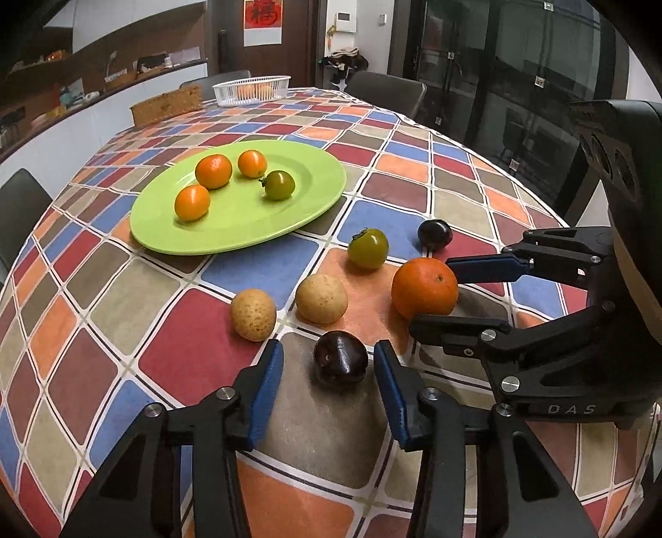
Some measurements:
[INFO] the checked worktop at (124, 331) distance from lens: 13.1 centimetres
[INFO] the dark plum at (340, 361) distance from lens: 11.2 centimetres
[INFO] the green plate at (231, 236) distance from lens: 16.8 centimetres
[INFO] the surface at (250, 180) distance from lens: 24.7 centimetres
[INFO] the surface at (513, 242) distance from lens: 21.7 centimetres
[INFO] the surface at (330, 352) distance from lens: 11.4 centimetres
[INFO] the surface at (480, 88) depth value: 89.4 centimetres
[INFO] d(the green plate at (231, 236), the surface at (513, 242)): 27.0 centimetres
